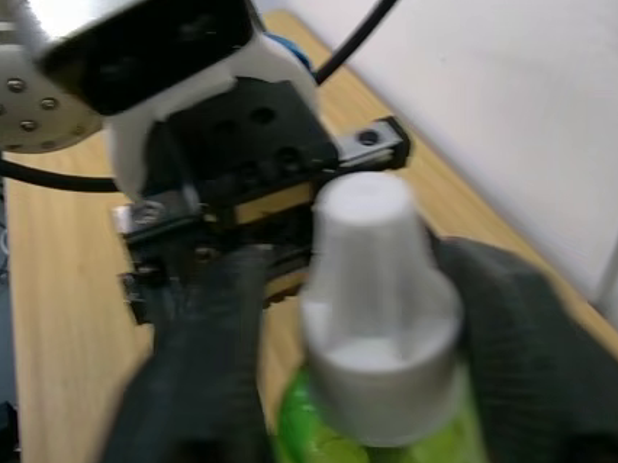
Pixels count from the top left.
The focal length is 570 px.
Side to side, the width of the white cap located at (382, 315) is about 1 inch.
